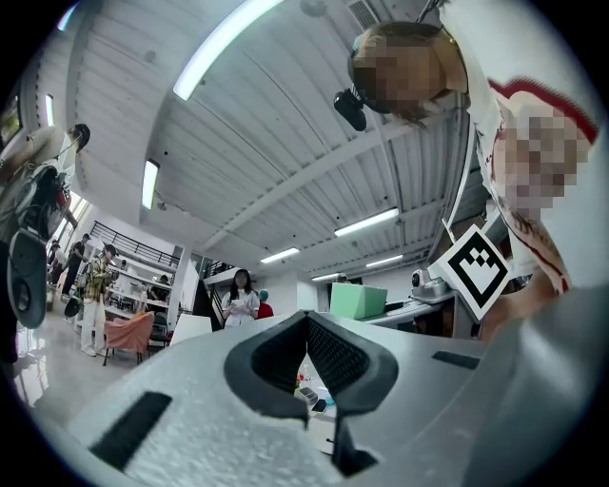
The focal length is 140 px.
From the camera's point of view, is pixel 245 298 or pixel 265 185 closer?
pixel 245 298

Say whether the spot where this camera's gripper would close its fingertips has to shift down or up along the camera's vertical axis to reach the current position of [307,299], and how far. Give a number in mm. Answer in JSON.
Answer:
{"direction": "down", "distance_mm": 2211}

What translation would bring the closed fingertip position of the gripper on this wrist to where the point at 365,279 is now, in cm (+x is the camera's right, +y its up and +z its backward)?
(256.4, -151.1, -568.5)

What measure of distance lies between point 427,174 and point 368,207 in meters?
1.331

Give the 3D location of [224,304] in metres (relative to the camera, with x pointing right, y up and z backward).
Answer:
(-1.049, -0.800, -1.619)

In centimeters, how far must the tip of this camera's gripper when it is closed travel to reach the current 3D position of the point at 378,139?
215.8

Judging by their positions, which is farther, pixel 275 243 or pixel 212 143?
pixel 275 243

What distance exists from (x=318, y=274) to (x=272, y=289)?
2002 mm

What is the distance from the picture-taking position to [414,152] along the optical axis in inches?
67.60

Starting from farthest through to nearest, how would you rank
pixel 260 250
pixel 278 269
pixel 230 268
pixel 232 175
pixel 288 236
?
1. pixel 230 268
2. pixel 278 269
3. pixel 260 250
4. pixel 288 236
5. pixel 232 175

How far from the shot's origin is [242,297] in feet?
5.488

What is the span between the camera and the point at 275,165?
1.956 meters

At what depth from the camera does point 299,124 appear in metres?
1.467

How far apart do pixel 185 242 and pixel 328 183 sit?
4.171m

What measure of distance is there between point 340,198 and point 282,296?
14.398 ft

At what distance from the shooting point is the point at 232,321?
4.845ft

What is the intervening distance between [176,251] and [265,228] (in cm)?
775.5

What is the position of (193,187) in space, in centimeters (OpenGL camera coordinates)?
(-202.0, 99.3, -211.2)

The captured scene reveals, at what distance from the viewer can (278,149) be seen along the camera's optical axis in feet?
5.752

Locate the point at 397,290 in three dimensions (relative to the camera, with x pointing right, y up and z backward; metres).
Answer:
(3.759, -1.972, -5.174)

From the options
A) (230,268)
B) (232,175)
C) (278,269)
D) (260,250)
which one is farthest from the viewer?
(230,268)

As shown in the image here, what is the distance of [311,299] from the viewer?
18.611ft

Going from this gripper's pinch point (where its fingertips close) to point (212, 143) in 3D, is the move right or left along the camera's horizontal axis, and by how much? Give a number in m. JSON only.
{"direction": "left", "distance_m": 1.274}

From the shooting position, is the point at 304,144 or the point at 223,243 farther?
the point at 223,243

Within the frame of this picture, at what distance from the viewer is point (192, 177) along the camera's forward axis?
6.315 feet

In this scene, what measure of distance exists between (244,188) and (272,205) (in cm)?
63.3

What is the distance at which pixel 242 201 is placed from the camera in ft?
8.344
